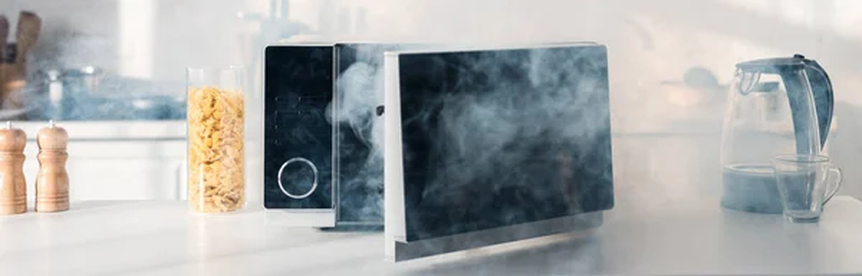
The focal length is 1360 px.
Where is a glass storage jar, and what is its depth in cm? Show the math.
Location: (216, 140)
Opposite edges: (216, 69), (216, 212)
Apparent size = 212 - 69 = 143 px
Actual size ≈ 23.4 cm
Distance = focal length × actual size / apparent size = 1360 × 23.4 / 143 = 222.5 cm
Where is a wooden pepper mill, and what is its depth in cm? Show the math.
Location: (52, 170)
Opposite edges: (51, 212), (52, 121)
Apparent size = √((52 - 51)² + (212 - 121)²) = 91 px
Actual size ≈ 15.0 cm
Distance = focal length × actual size / apparent size = 1360 × 15.0 / 91 = 224.2 cm
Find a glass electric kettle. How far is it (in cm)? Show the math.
Location: (770, 127)
Opposite edges: (734, 209), (802, 56)
Apparent size = √((802 - 734)² + (209 - 56)²) = 167 px
Actual size ≈ 28.0 cm
Distance = focal length × actual size / apparent size = 1360 × 28.0 / 167 = 228.0 cm
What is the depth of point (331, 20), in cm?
251.6
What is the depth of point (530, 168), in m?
1.962
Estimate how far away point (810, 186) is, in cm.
210.5
